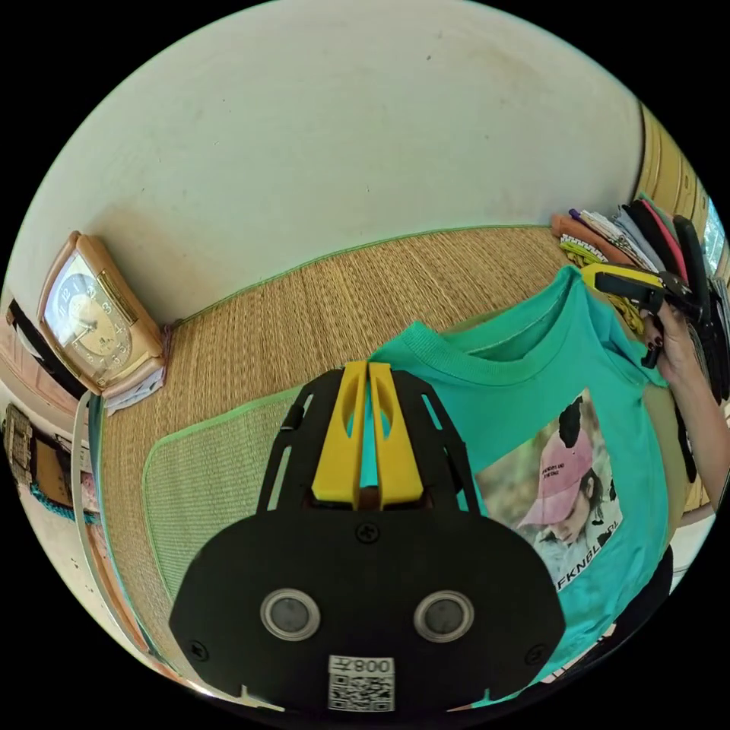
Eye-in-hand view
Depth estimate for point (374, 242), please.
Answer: 42.2 cm.
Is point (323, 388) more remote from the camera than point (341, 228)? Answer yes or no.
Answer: No.
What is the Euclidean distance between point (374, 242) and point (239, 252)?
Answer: 28.4 cm.
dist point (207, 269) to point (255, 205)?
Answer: 16.5 cm.
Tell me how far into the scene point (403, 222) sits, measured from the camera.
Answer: 39.8 cm.
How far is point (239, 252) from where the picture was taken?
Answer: 32.9 cm.
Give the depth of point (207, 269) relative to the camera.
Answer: 32.8 cm.
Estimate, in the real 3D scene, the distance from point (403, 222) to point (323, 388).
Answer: 45.7 cm.
